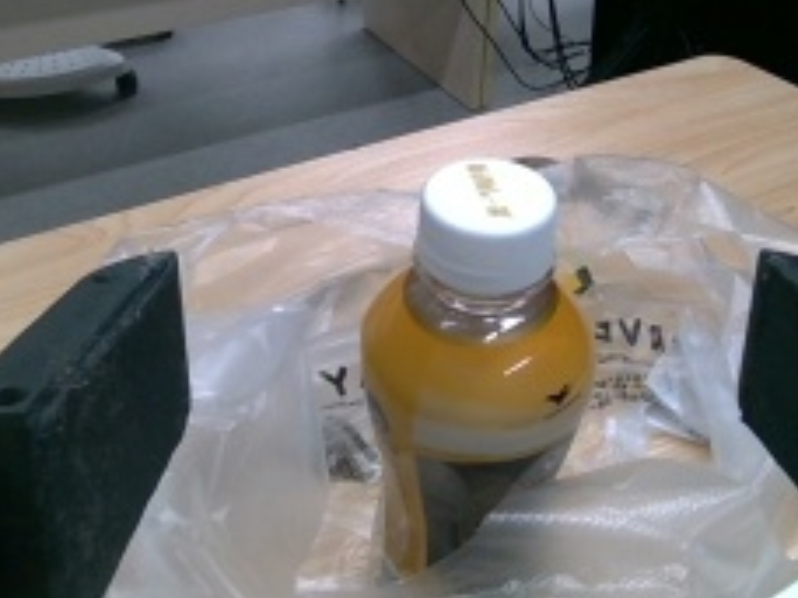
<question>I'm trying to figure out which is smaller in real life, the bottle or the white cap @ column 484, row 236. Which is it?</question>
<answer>The white cap</answer>
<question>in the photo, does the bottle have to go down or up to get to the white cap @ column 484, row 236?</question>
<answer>Up</answer>
